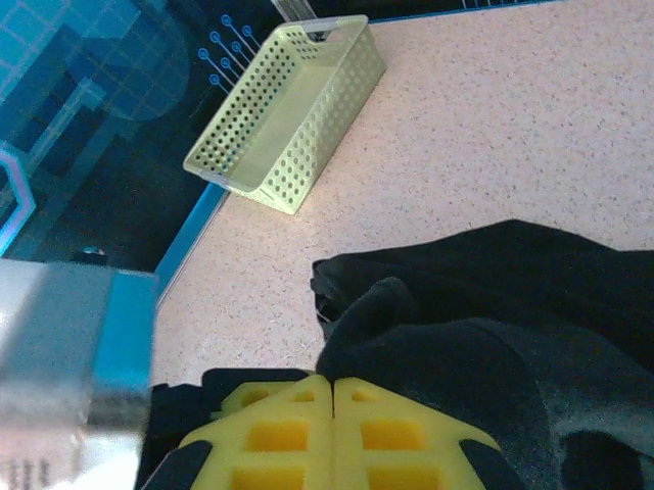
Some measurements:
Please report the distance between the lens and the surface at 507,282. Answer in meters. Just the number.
0.332
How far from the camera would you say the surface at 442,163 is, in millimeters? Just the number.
470
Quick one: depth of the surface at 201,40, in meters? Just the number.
0.657
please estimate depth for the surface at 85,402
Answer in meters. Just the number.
0.069
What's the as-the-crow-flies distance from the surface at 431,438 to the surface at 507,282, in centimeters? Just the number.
29.8
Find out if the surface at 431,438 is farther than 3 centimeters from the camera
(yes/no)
Yes
